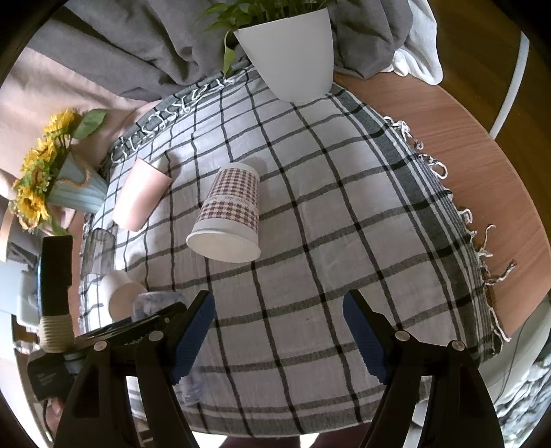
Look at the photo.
Measured from the camera, the closer of the cloth at <310, 207> and the spot at <316, 351> is the spot at <316, 351>.
In camera coordinates, the spot at <126, 152> has a depth of 419 millimeters.
The spot at <239, 164> sits 219 millimeters from the camera.
The camera sees the spot at <104, 244> at a depth of 299 millimeters.
In camera coordinates, the spot at <226, 255> has a depth of 217 millimeters.
Relative to the camera, the spot at <233, 277> sits at a depth of 227 millimeters.
From the look of it, the spot at <297, 172> is 248 millimeters from the camera.
